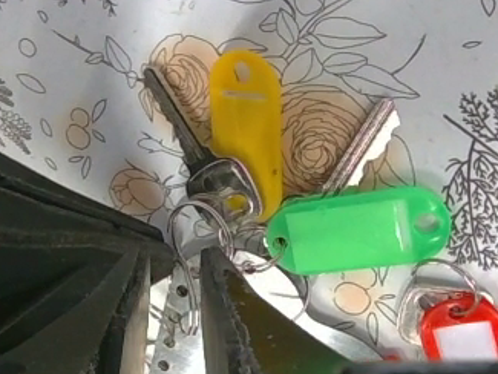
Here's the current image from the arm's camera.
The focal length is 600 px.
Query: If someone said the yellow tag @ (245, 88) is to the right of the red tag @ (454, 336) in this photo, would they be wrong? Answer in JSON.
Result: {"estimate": "yes"}
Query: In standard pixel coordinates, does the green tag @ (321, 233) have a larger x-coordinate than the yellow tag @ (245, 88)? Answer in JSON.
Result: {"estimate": "yes"}
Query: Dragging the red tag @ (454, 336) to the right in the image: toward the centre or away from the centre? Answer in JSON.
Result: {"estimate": "away from the centre"}
